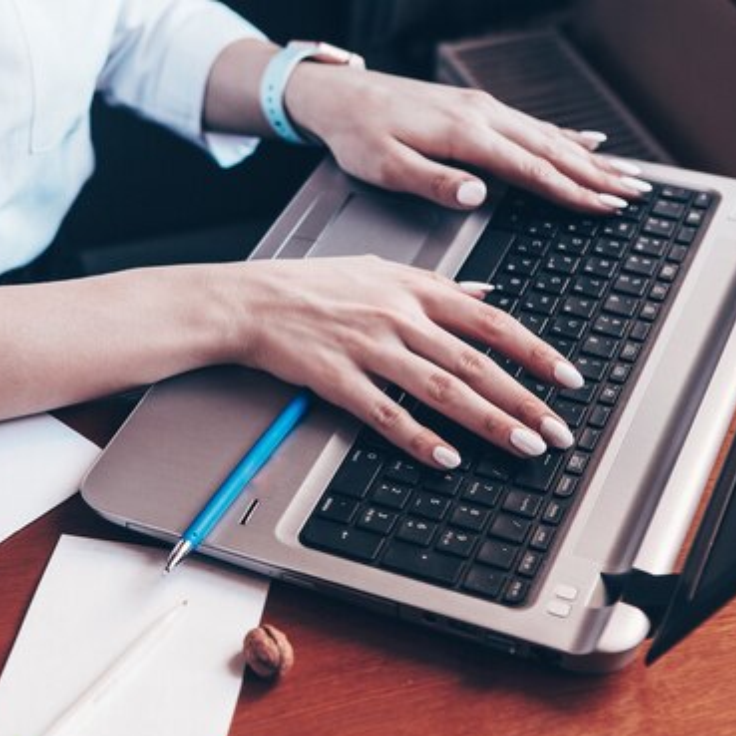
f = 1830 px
Quick one: depth of the spot at pixel x=180, y=711 (mm)? Answer: That's 859 mm.
Is the watch more than 700 mm from where the picture was taken? Answer: yes
From this vantage point, how far off is the laptop keyboard (mm)? Answer: 901 mm, roughly.
Find out if the blue pen is farther than 500 mm from the camera Answer: yes
The spot at pixel x=465, y=60 or the spot at pixel x=366, y=583, farther from camera? Answer: It's the spot at pixel x=465, y=60.
